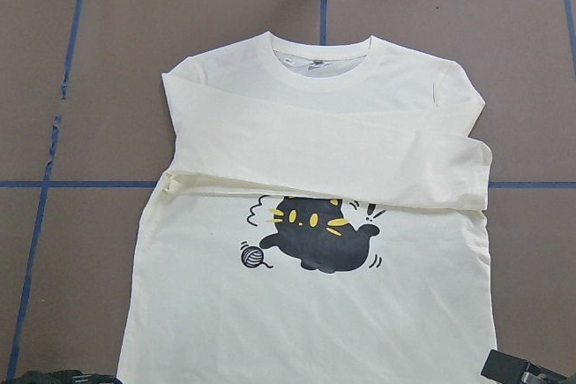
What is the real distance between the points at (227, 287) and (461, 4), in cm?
60.9
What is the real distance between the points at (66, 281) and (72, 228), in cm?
7.8
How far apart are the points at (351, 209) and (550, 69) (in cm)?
40.3
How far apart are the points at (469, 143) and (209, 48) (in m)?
0.437
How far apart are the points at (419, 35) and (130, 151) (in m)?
0.489
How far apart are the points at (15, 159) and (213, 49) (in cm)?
34.1
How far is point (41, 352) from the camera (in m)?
0.807
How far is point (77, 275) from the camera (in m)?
0.845
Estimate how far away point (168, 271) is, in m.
0.850
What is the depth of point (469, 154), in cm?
89.8
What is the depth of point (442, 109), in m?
0.935
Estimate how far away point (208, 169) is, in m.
0.883
